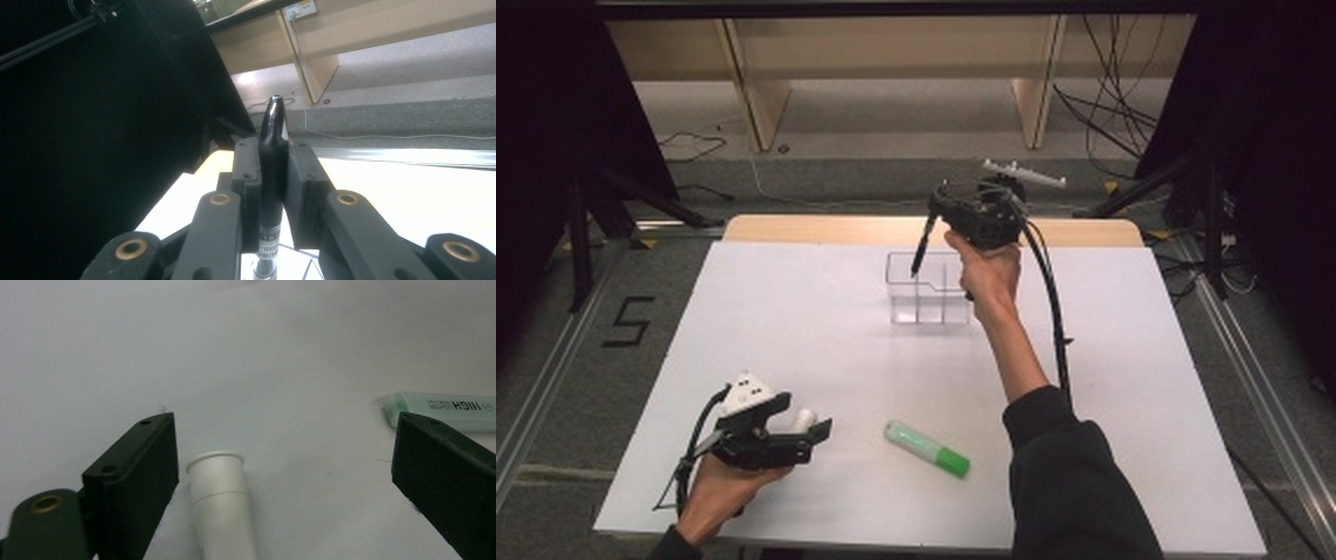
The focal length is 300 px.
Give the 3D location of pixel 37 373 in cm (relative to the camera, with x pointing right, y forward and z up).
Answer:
(-11.6, 17.0, 2.6)

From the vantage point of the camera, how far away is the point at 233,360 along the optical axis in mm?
195

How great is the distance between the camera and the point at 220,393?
0.179m

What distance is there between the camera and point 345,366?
0.676 ft

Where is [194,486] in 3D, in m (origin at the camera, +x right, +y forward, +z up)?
(-0.022, 0.127, -0.027)

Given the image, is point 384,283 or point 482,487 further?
point 384,283

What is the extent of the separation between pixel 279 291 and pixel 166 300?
9.2 centimetres

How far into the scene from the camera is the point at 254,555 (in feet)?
0.380

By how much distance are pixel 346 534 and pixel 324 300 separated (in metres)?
0.188

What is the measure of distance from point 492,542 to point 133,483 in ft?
0.263

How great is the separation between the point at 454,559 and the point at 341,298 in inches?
8.03

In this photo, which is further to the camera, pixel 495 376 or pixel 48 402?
pixel 495 376

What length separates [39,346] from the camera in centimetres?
18.1

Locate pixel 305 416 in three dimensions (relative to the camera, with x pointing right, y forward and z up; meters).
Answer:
(0.034, 0.177, 0.002)

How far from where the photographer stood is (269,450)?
0.162 metres

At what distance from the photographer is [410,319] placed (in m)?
0.249

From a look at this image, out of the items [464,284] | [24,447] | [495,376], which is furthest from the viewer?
[464,284]

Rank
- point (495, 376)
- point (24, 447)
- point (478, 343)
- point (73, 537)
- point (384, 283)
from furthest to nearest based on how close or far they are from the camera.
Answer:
point (384, 283)
point (478, 343)
point (495, 376)
point (24, 447)
point (73, 537)

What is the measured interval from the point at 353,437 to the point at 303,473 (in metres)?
0.041

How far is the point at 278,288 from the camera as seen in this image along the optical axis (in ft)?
0.813

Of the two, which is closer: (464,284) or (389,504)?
(389,504)

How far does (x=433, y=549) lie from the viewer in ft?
0.467

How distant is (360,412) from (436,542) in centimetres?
7.9
